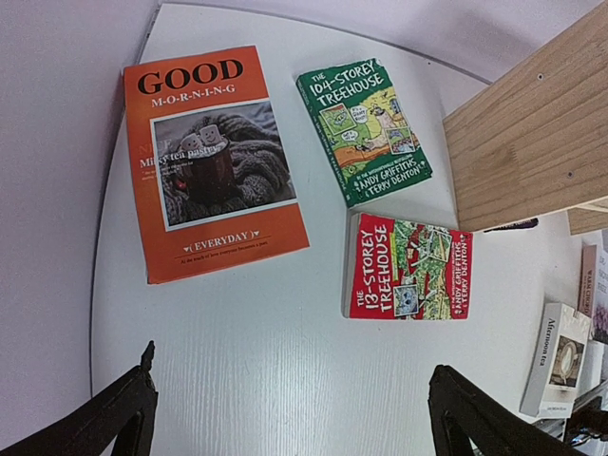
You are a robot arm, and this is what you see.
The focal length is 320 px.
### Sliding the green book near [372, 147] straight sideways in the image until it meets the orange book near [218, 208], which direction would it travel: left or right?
left

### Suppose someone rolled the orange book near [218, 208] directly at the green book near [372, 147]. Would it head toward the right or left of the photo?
right

